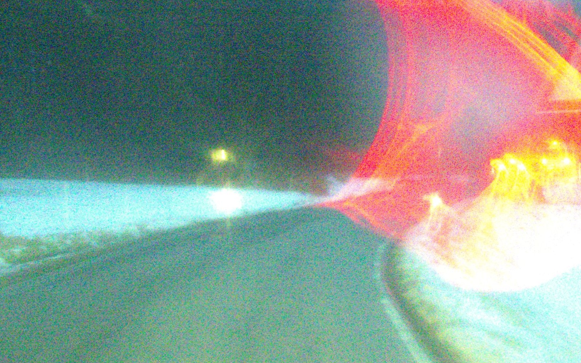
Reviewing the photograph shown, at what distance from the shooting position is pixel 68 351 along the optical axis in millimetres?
11969

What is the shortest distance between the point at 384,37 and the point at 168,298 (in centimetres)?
767

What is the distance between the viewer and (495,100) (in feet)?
33.0

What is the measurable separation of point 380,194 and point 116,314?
18.2 feet

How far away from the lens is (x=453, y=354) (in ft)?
40.6

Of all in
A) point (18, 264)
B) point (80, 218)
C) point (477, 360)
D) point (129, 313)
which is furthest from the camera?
point (80, 218)

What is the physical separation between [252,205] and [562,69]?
34.3 metres

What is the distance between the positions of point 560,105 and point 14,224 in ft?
70.3

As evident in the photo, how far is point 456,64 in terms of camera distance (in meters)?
10.0

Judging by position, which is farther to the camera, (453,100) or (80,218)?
(80,218)

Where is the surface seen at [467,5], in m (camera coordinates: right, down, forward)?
(1.27, -1.25, 10.04)

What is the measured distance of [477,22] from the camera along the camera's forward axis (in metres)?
10.0

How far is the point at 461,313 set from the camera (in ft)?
51.0

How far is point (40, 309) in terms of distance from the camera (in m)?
16.2

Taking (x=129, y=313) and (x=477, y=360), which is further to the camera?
(x=129, y=313)

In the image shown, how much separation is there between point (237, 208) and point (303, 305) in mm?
30459

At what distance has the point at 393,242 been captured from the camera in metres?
10.1

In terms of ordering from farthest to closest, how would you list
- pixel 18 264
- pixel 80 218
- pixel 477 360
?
pixel 80 218 → pixel 18 264 → pixel 477 360

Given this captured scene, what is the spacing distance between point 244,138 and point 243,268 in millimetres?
25403

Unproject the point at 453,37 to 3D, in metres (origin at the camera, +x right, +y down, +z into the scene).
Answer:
(1.18, -1.04, 10.13)

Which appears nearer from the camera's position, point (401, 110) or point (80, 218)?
point (401, 110)

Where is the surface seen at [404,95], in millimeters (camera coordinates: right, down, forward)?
(822, -616, 10092)

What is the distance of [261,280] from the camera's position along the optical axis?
761 inches
